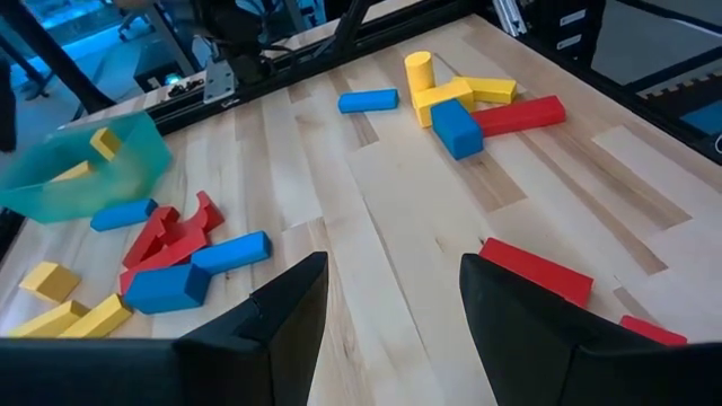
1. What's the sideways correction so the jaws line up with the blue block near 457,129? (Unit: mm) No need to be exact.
right 79 mm
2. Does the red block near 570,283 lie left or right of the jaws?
right
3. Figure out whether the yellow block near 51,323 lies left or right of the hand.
left
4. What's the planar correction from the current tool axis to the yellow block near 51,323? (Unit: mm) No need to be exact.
left 294 mm and down 155 mm
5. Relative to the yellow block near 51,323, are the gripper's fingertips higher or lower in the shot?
higher
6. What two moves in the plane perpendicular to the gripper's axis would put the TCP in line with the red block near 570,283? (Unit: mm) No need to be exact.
right 127 mm and down 76 mm
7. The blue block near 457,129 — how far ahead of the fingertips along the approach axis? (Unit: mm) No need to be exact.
262 mm
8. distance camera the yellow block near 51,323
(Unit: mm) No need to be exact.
326 mm
